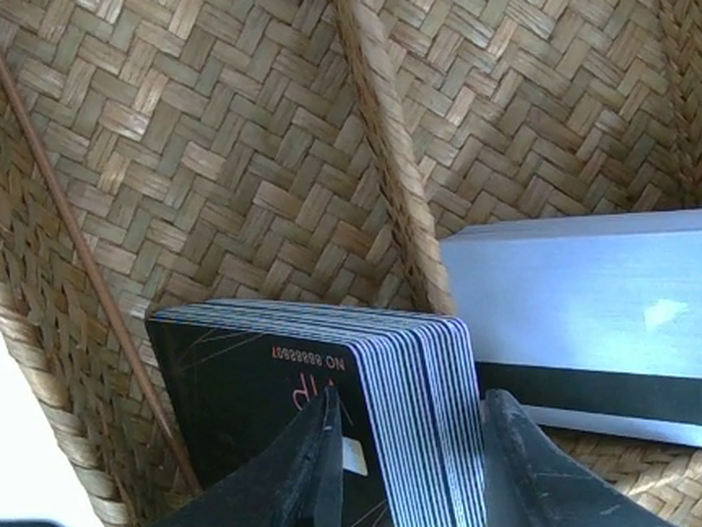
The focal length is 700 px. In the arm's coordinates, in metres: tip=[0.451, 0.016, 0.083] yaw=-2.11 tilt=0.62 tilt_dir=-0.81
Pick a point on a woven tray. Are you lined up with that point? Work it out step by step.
Woven tray: at (280, 74)
Spot straight below the gripper: (414, 408)
Offset right in the picture ≈ -0.025 m
Offset up in the picture ≈ 0.070 m
Picture right, in the arm's axes = (cos(yaw), sin(yaw)) = (cos(-2.11), sin(-2.11)) = (-0.513, -0.858)
Picture up, in the arm's axes = (-sin(yaw), cos(yaw)) = (0.858, -0.513)
Move = offset right × picture right + offset up × picture up = -0.025 × (-0.513, -0.858) + 0.070 × (0.858, -0.513) = (0.073, -0.014) m
Goal = tip + move = (0.451, 0.016) + (0.073, -0.014) = (0.524, 0.002) m
Distance to move = √(0.073² + (-0.014)²) = 0.074 m
Lined up (within 0.02 m)? 0.074 ≥ 0.02, so no
